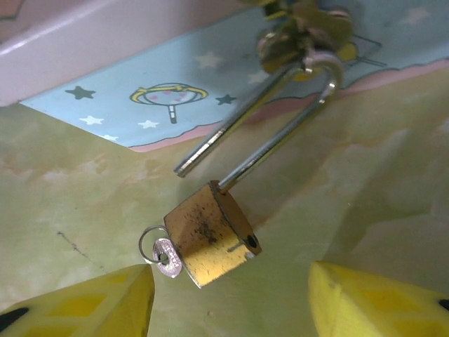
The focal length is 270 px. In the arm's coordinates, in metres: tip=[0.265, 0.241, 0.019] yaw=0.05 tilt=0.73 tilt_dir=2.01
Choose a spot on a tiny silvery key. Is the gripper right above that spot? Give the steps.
Tiny silvery key: at (167, 258)
Going straight down, the gripper lands at: (231, 276)
Error right in the image ≈ -0.029 m
Error up in the image ≈ 0.005 m
Image right, in the arm's axes = (cos(yaw), sin(yaw)) = (cos(0.05), sin(0.05)) = (0.999, 0.050)
Image up, in the arm's axes = (-sin(yaw), cos(yaw)) = (-0.050, 0.999)
Move = error right * image right + error up * image up = -0.029 * (0.999, 0.050) + 0.005 * (-0.050, 0.999) = (-0.029, 0.004) m
New position = tip + move = (0.265, 0.241) + (-0.029, 0.004) = (0.236, 0.245) m
Length of the move = sqrt((-0.029)^2 + 0.004^2) = 0.029 m
Lined up (within 0.02 m)? 0.029 >= 0.02, so no
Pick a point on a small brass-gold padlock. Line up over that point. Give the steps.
Small brass-gold padlock: at (210, 239)
Going straight down, the gripper lands at: (231, 276)
Error right in the image ≈ -0.004 m
Error up in the image ≈ 0.012 m
Image right, in the arm's axes = (cos(yaw), sin(yaw)) = (cos(0.05), sin(0.05)) = (0.999, 0.050)
Image up, in the arm's axes = (-sin(yaw), cos(yaw)) = (-0.050, 0.999)
Move = error right * image right + error up * image up = -0.004 * (0.999, 0.050) + 0.012 * (-0.050, 0.999) = (-0.005, 0.012) m
New position = tip + move = (0.265, 0.241) + (-0.005, 0.012) = (0.260, 0.253) m
Length of the move = sqrt((-0.005)^2 + 0.012^2) = 0.013 m
Lined up already (within 0.02 m)? 0.013 < 0.02, so yes
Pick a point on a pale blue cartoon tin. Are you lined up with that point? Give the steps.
Pale blue cartoon tin: at (210, 91)
Going straight down, the gripper lands at: (231, 276)
Error right in the image ≈ 0.003 m
Error up in the image ≈ 0.057 m
Image right, in the arm's axes = (cos(yaw), sin(yaw)) = (cos(0.05), sin(0.05)) = (0.999, 0.050)
Image up, in the arm's axes = (-sin(yaw), cos(yaw)) = (-0.050, 0.999)
Move = error right * image right + error up * image up = 0.003 * (0.999, 0.050) + 0.057 * (-0.050, 0.999) = (0.000, 0.057) m
New position = tip + move = (0.265, 0.241) + (0.000, 0.057) = (0.265, 0.298) m
Length of the move = sqrt(0.000^2 + 0.057^2) = 0.057 m
Lined up (within 0.02 m)? 0.057 >= 0.02, so no
